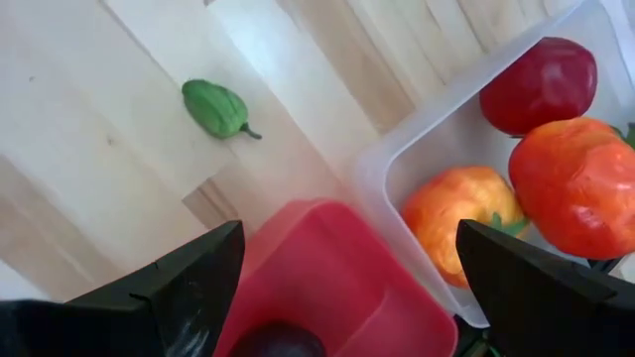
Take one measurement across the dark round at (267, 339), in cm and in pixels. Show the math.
Real size ≈ 4.7 cm
Opposite edges: (239, 339), (318, 339)
Apparent size = 318 - 239 = 79 px
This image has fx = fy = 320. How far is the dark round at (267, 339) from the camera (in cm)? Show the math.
Distance from the camera = focal length × real size / apparent size = 320 × 4.7 / 79 = 19.0 cm
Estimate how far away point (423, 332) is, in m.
0.209
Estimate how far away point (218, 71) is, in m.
0.196
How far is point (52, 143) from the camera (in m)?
0.174
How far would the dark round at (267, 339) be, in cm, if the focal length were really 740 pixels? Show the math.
Distance from the camera = focal length × real size / apparent size = 740 × 4.7 / 79 = 44.0 cm
